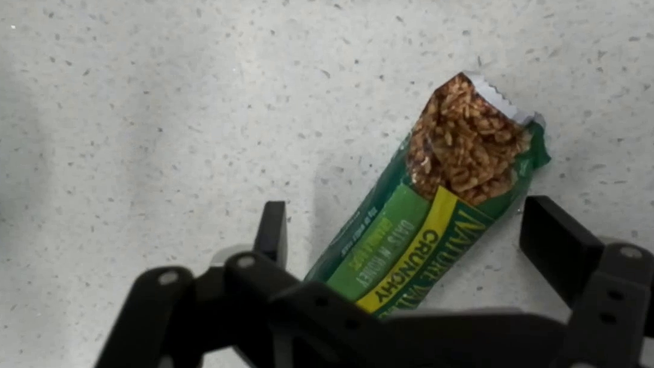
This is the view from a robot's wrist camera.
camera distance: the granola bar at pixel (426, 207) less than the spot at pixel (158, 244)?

yes

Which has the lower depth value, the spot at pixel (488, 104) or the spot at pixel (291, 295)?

the spot at pixel (291, 295)

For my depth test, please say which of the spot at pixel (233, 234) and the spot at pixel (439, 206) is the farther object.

the spot at pixel (233, 234)

